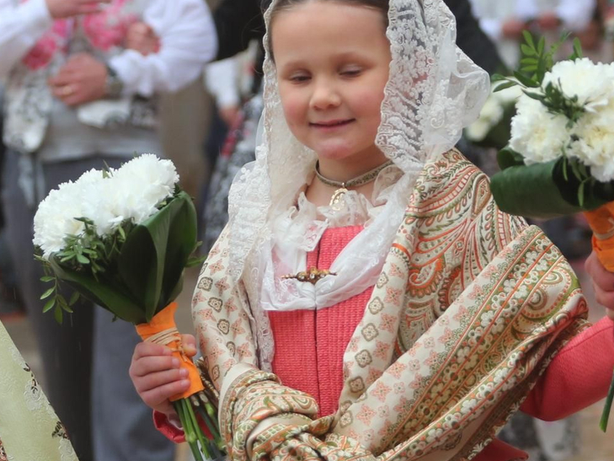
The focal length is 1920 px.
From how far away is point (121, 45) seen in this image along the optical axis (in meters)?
5.95

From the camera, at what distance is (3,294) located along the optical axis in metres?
10.2

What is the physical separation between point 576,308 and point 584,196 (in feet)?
1.74

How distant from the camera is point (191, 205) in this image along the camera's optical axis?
3.19 meters

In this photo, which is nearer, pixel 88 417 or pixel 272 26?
pixel 272 26

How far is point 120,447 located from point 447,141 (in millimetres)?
2634

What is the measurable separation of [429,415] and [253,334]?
0.37 m

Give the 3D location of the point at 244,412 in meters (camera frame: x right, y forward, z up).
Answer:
(-0.10, 3.17, -0.30)

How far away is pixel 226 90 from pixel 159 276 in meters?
8.26

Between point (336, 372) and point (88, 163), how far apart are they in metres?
2.78

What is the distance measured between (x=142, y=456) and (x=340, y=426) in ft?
8.50

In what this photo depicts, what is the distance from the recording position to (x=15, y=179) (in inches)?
238

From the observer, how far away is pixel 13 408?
11.2ft

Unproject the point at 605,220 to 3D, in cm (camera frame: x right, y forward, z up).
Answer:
(42, 275, 1)

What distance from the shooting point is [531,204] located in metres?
2.79

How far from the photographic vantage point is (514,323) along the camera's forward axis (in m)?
3.19

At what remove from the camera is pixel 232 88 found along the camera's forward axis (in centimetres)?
1133

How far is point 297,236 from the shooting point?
341cm

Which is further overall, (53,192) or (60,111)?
(60,111)

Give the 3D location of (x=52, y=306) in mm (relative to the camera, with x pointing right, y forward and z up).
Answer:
(-439, 3321, -131)

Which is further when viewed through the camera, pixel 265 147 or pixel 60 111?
pixel 60 111
